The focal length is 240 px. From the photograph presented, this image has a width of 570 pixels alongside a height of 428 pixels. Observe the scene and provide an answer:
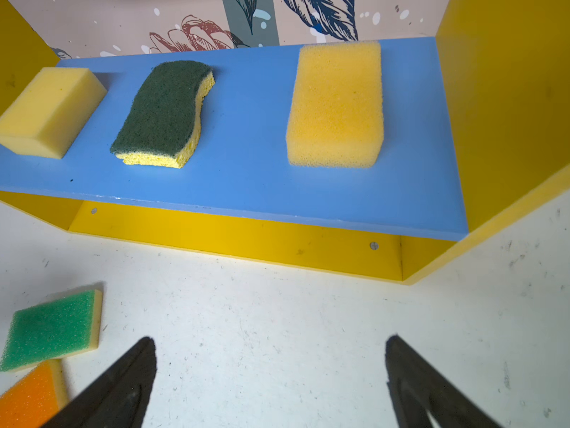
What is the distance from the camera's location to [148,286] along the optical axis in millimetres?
322

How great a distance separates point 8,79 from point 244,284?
379 mm

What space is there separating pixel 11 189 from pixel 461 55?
0.439 metres

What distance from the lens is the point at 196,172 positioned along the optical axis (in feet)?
0.691

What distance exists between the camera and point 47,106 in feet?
0.762

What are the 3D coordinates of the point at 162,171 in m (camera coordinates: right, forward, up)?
(-0.114, 0.216, 0.037)

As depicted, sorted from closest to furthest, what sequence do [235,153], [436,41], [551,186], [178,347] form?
1. [551,186]
2. [235,153]
3. [436,41]
4. [178,347]

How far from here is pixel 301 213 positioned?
18.2cm

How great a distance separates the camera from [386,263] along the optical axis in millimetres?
291

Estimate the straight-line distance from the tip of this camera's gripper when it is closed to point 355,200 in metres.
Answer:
0.120

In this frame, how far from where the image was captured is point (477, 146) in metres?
0.162

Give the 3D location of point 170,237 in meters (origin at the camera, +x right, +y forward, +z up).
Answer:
(-0.166, 0.338, -0.031)

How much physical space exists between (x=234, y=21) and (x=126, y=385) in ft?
1.600

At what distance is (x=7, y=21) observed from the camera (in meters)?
0.268

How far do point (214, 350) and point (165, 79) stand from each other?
0.283m

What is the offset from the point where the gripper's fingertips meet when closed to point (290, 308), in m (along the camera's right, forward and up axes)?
(0.013, 0.196, -0.057)

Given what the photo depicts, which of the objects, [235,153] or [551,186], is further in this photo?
[235,153]

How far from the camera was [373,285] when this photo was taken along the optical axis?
0.962 feet

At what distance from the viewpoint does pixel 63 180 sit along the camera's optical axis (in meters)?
0.227

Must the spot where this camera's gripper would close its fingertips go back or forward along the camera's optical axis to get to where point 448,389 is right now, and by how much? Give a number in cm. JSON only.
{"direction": "back", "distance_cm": 2.4}

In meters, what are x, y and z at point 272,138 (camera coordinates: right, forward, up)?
(-0.012, 0.216, 0.064)

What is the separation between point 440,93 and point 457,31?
0.141 ft

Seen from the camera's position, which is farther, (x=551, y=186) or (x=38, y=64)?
(x=38, y=64)

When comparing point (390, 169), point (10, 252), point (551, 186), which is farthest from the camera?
point (10, 252)

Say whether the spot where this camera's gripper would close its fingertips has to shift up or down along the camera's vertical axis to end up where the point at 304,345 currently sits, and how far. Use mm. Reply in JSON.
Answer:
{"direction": "down", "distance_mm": 89}

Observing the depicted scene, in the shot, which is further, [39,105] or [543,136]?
[39,105]

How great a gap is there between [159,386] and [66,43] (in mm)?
649
